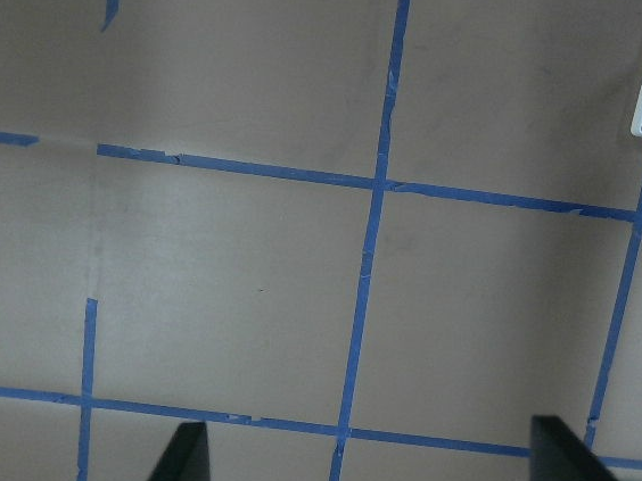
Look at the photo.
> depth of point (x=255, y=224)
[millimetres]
about 474 mm
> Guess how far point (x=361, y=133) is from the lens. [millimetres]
about 459 mm
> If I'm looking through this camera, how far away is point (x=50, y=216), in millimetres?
about 474 mm
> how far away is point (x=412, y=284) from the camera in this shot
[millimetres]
about 482 mm
